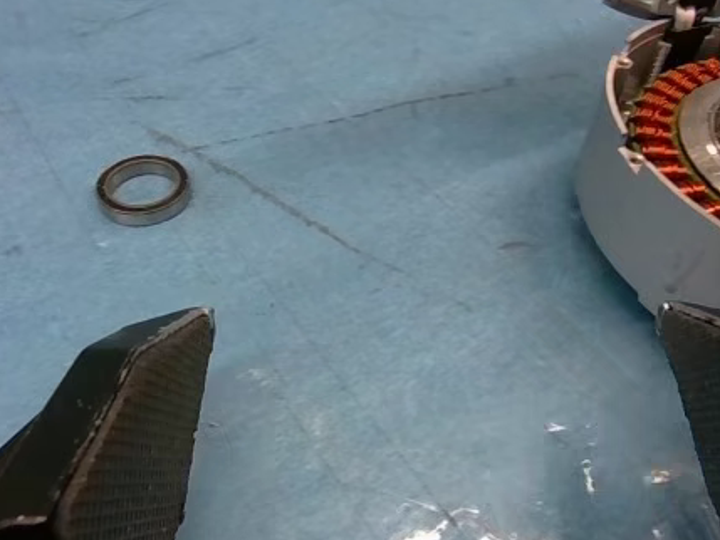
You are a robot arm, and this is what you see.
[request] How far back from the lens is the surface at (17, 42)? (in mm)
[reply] 195mm
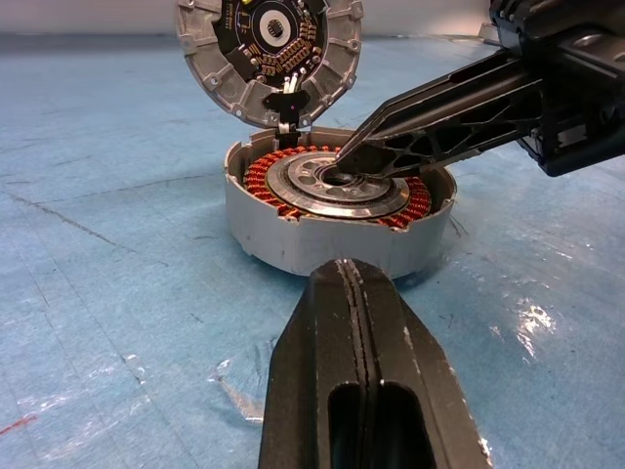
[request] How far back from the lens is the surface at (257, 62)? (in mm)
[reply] 181mm
